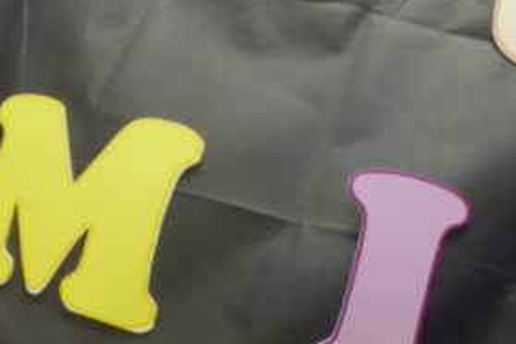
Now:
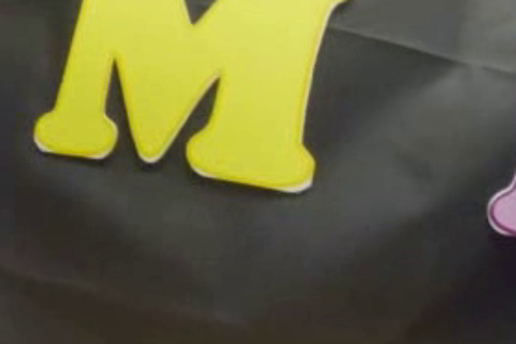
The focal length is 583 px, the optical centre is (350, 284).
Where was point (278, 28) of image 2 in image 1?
[136, 190]
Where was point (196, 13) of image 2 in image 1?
[77, 172]
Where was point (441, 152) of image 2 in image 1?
[266, 304]
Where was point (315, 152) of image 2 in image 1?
[158, 299]
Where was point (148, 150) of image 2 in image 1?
[33, 284]
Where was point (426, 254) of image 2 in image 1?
out of view
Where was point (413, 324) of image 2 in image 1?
out of view
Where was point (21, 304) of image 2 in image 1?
out of view
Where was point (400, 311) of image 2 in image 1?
out of view
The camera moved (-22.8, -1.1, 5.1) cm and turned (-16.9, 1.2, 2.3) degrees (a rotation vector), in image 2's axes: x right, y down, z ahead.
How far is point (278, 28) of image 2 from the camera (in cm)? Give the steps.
Same point in image 1: (136, 190)
Lens distortion: too large to triangulate
Estimated depth: about 62.2 cm
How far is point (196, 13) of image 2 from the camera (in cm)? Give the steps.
Same point in image 1: (77, 172)
Lens distortion: too large to triangulate
Estimated depth: about 61.2 cm
